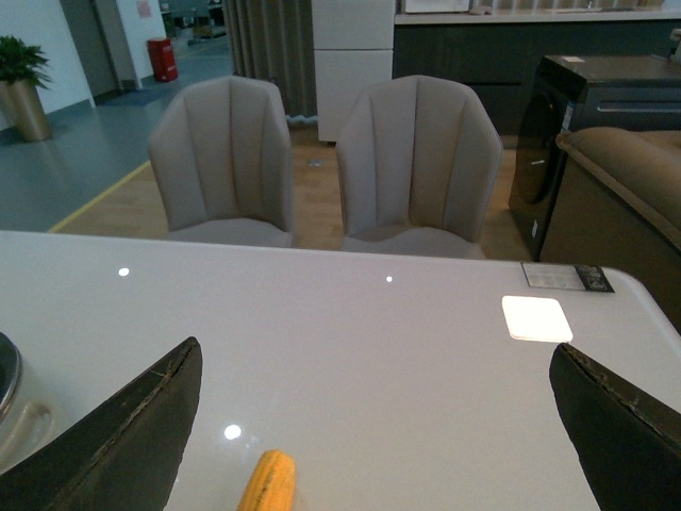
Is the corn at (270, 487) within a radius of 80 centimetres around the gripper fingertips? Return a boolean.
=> True
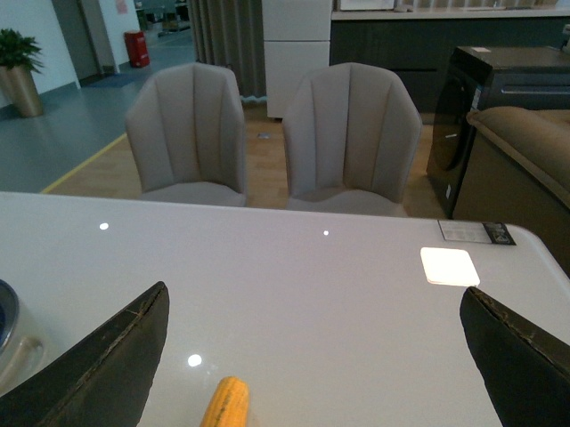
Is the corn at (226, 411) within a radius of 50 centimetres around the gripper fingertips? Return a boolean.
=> True
